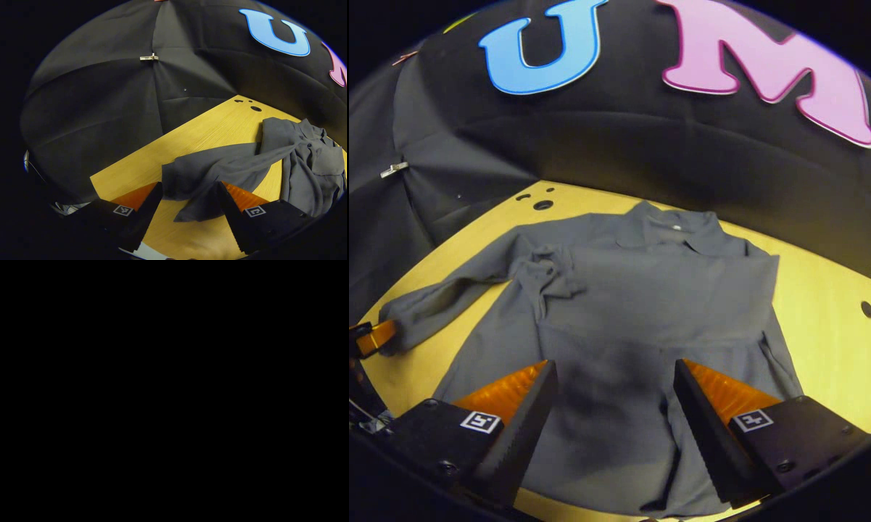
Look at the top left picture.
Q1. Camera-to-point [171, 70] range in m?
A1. 0.523 m

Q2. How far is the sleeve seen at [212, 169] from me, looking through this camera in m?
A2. 0.168 m

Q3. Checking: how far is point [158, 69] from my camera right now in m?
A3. 0.505 m

